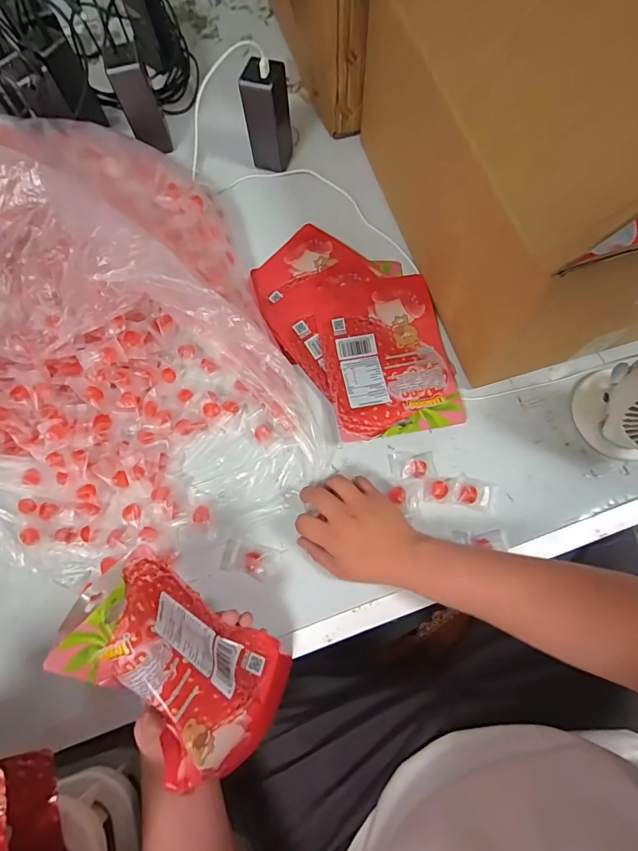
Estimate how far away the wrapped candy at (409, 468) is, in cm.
50.5
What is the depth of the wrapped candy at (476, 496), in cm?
49.1
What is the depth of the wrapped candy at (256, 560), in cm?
47.7
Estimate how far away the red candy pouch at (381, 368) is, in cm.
54.2
